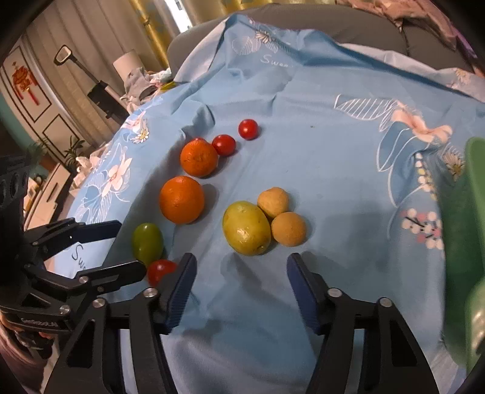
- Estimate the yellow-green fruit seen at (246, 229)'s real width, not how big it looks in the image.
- 33 mm
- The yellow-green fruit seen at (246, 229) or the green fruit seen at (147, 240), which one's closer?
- The yellow-green fruit
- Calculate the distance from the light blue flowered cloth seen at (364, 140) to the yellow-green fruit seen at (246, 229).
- 173 mm
